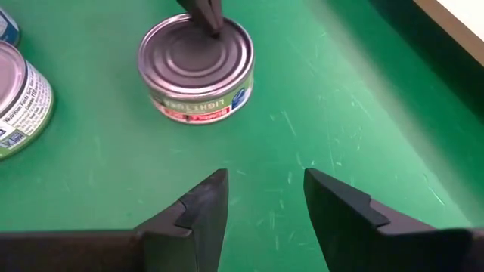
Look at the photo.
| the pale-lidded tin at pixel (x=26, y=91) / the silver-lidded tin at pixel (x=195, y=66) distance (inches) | 4.4 |
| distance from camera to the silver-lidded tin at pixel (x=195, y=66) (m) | 0.170 |
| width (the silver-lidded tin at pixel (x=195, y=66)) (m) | 0.079 |
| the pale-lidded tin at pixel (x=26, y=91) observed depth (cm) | 15.9 |
